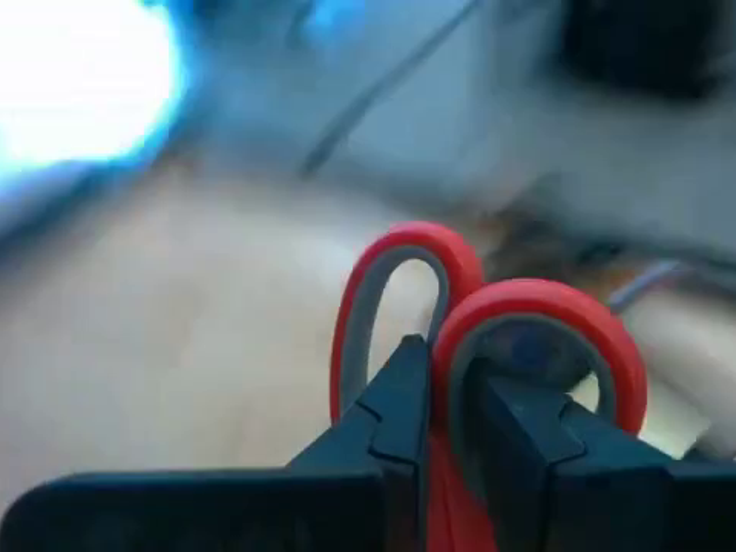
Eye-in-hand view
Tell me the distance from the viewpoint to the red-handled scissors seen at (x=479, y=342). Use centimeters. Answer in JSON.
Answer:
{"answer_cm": 9.0}
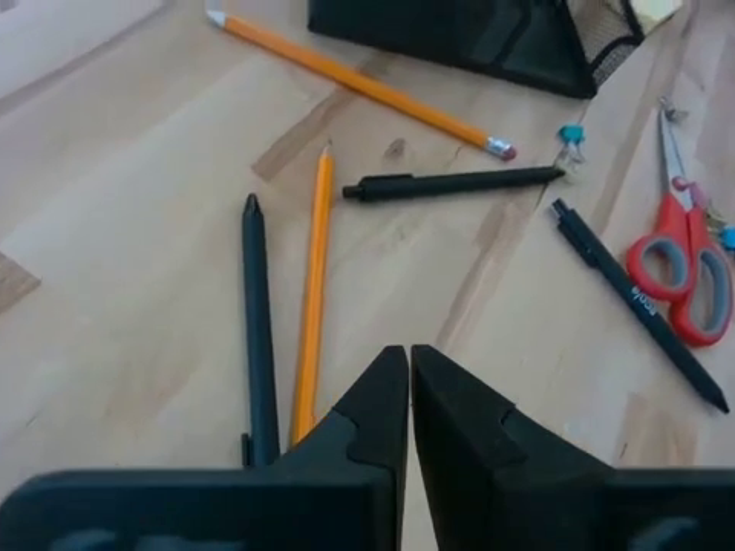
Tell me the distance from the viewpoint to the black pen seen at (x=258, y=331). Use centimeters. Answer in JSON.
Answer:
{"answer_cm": 19.2}
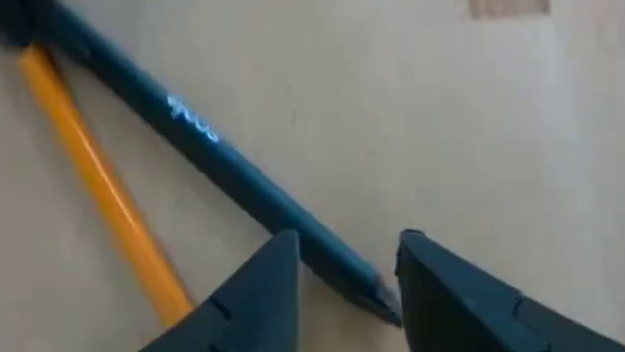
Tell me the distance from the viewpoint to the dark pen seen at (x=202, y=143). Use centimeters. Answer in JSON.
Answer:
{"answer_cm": 13.8}
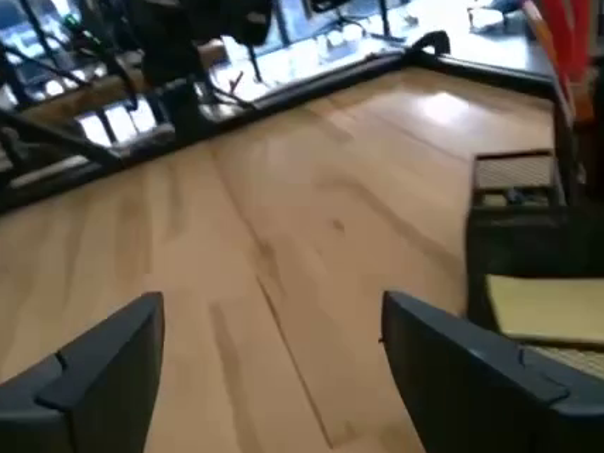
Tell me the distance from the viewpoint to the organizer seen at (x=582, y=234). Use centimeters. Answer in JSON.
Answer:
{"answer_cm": 27.7}
